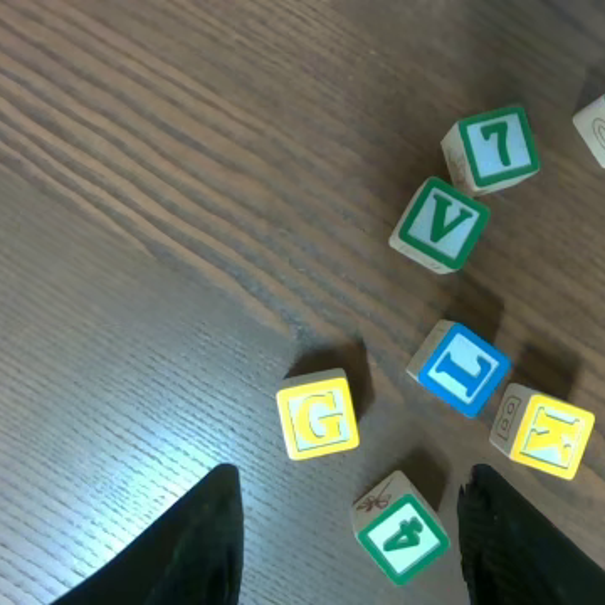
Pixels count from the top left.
Which way must the yellow cube at (315, 402) move to reach the yellow block at (557, 422), left or right?
right
To place the yellow block at (557, 422) at the blue block at (464, 370), which direction across the image would it travel, left or right?
left
Compared with 6.6 cm, is the yellow cube at (315, 402) wider?
no
